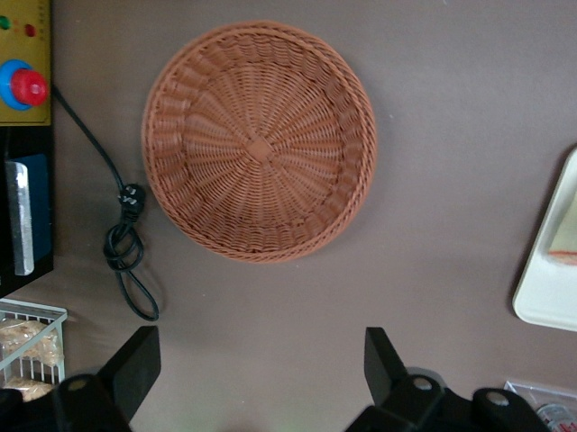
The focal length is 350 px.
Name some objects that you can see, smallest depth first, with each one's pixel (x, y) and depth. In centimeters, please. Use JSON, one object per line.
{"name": "yellow control box", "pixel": [24, 24], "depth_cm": 42.1}
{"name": "brown wicker basket", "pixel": [259, 138], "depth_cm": 46.7}
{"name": "white rectangular tray", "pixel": [545, 294], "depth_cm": 50.0}
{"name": "black power cable", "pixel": [123, 251], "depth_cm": 54.5}
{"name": "clear plastic container", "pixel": [536, 395], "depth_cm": 54.8}
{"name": "plastic-wrapped bread", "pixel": [13, 333], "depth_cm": 56.6}
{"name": "white plastic basket", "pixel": [57, 317], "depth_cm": 57.2}
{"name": "plastic-wrapped bread", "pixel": [32, 390], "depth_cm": 60.0}

